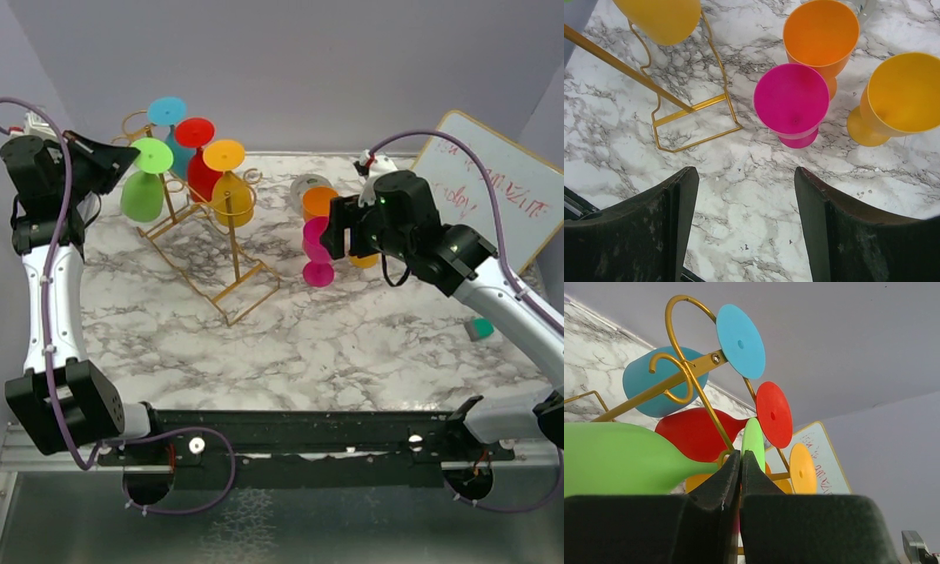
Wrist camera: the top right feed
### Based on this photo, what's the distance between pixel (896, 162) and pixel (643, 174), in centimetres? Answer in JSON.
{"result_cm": 47.5}

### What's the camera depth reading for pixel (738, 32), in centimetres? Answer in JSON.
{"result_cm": 46.6}

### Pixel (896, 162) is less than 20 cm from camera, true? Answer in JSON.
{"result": false}

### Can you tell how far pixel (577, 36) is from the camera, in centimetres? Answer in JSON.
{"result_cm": 20.0}

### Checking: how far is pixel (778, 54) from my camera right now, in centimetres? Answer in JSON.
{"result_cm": 44.1}

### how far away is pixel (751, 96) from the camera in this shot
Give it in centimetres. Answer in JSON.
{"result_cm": 44.2}

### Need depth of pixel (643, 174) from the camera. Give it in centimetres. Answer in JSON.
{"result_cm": 47.5}

